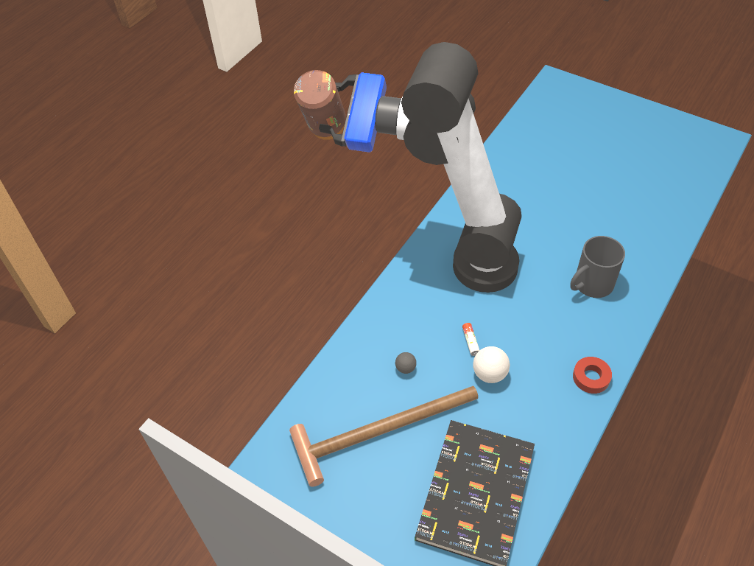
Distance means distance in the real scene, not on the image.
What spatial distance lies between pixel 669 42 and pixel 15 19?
2.95 m

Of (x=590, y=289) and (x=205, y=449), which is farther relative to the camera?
(x=205, y=449)

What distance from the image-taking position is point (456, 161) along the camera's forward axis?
1363 mm

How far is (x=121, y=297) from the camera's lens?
262.5 cm

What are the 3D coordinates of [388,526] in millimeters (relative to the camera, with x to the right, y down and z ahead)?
(19, 401, 1294)

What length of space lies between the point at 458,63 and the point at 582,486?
136.5 centimetres

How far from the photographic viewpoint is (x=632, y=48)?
132.84 inches

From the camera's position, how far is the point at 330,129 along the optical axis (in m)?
1.40

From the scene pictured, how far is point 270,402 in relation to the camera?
2368 millimetres

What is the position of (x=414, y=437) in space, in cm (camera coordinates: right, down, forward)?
(6.6, 27.3, 139.1)

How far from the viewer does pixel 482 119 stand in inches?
122.91

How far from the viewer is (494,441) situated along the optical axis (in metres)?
1.36

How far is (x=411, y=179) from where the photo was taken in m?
2.93

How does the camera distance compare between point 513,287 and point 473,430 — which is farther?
point 513,287

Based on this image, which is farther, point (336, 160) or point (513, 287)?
point (336, 160)

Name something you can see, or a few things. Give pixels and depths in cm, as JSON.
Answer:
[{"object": "ball", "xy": [491, 364], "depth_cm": 140.6}, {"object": "battery", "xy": [470, 338], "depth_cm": 149.3}]

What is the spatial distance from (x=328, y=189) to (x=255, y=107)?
566mm

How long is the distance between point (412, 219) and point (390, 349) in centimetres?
135.2
